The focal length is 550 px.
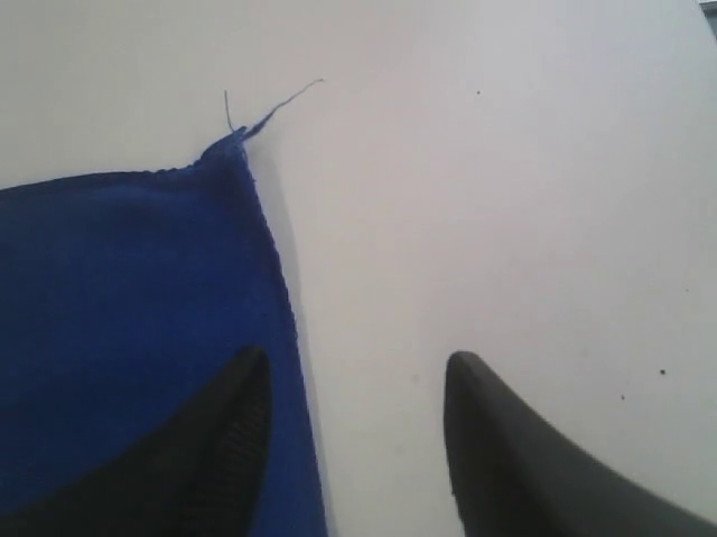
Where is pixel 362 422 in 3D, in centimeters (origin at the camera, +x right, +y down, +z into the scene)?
(0.2, 6.1, 18.9)

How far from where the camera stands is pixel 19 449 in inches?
7.34

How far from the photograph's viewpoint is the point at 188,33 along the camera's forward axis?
0.242m

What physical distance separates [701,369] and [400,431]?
10.7 centimetres

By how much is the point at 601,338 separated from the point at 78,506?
180 millimetres

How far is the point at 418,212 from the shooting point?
0.702 feet

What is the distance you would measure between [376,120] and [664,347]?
13.7cm

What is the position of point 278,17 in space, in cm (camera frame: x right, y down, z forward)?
(-3.5, -10.1, 24.5)

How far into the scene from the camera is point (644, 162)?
22.0 cm

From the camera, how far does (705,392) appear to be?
19.2 centimetres

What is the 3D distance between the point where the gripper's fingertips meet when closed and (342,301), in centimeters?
8.3

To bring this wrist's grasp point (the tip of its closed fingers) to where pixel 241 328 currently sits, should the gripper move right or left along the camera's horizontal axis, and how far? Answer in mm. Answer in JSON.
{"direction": "left", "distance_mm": 41}

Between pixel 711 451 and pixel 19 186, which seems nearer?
pixel 711 451

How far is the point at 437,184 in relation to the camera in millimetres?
218

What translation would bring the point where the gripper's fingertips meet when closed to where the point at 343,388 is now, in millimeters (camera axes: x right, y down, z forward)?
(-4, 18, 73)

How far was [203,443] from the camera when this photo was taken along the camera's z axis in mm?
79

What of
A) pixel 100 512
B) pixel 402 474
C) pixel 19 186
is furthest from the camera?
pixel 19 186

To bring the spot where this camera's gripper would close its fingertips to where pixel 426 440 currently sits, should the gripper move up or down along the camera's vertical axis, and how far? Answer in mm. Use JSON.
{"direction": "down", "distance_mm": 34}

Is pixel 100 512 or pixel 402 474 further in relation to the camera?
pixel 402 474

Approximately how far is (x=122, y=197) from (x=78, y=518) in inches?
6.81

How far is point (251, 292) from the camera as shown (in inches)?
7.97

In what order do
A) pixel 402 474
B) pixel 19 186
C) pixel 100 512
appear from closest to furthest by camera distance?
pixel 100 512 < pixel 402 474 < pixel 19 186

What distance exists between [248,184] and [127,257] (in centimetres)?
5.2

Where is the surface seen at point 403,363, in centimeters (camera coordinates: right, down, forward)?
(1.7, 4.2, 19.5)

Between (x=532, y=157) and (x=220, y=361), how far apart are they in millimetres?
143

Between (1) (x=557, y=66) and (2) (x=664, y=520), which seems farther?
(1) (x=557, y=66)

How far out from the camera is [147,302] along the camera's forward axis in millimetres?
201
